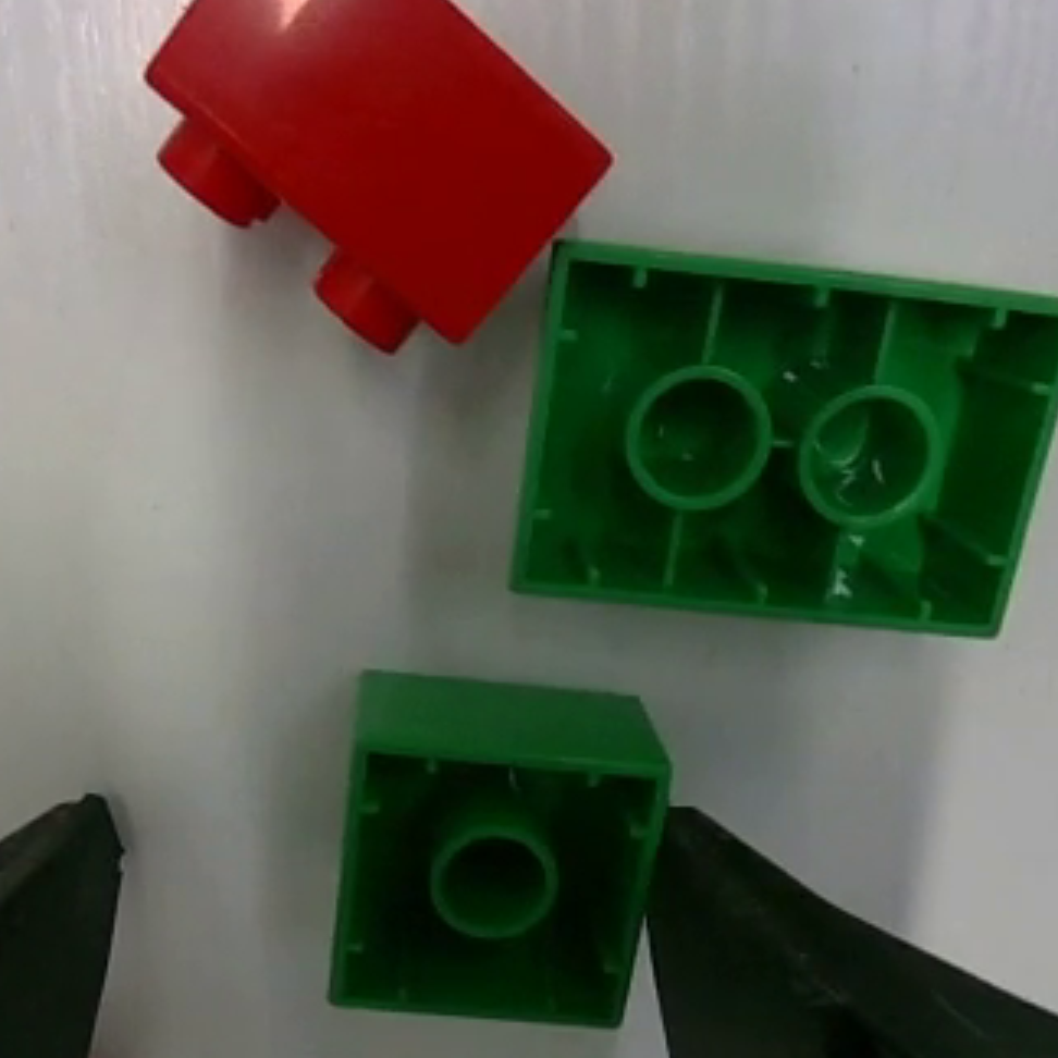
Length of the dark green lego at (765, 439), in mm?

46

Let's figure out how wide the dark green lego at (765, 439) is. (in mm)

31

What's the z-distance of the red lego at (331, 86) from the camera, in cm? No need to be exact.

10

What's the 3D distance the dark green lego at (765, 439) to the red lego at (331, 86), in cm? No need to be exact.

5

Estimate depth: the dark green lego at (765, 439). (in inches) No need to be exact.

5

